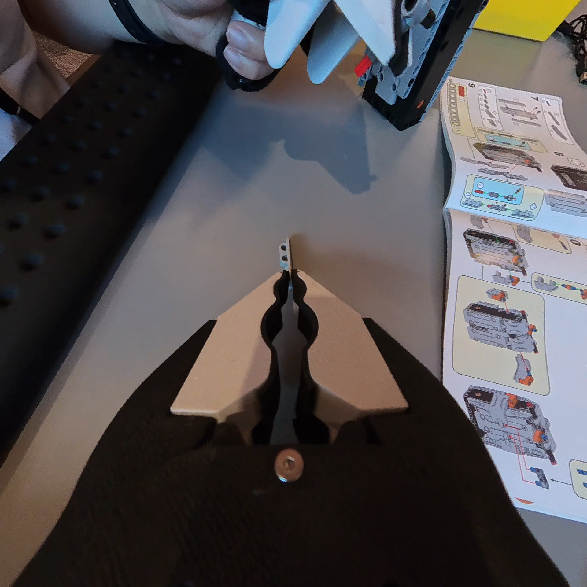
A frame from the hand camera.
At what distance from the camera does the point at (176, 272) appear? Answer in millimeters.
163 millimeters
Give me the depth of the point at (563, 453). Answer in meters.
0.137 meters
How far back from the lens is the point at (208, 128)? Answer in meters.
0.213 meters
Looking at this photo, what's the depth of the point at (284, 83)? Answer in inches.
9.5 inches
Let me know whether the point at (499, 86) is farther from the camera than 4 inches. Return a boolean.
true
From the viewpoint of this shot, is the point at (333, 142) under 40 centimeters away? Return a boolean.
true
